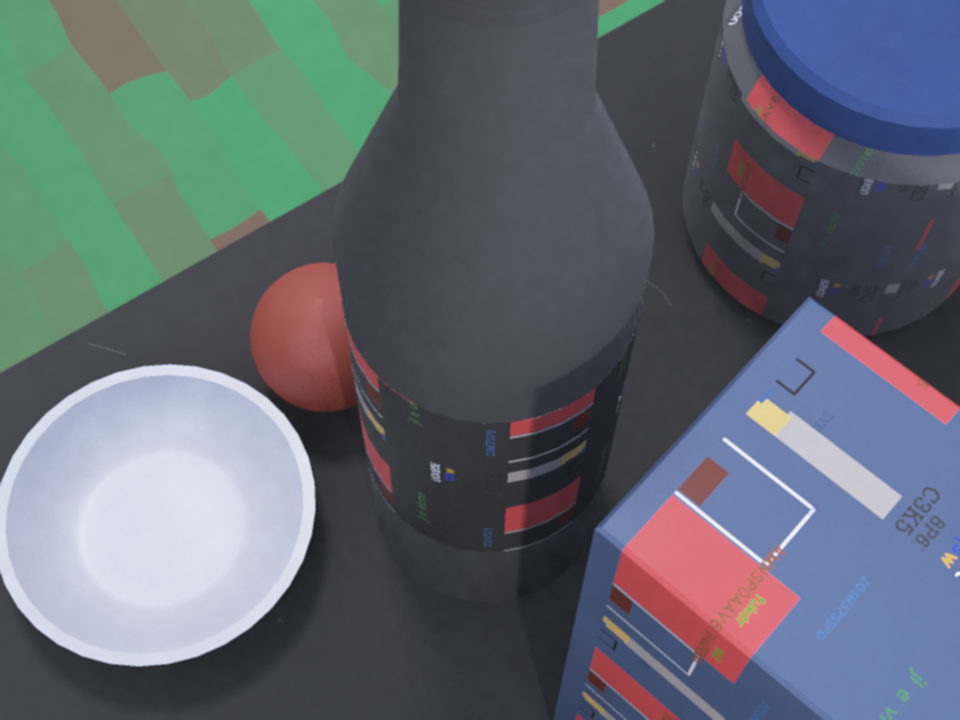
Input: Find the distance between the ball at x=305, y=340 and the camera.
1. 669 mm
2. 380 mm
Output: 2.
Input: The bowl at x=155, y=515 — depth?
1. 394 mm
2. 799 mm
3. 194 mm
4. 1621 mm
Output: 1.
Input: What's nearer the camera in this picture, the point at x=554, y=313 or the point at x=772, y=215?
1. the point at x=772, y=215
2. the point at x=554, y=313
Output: 2.
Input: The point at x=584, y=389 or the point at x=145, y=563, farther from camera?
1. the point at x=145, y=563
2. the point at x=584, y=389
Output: 1.
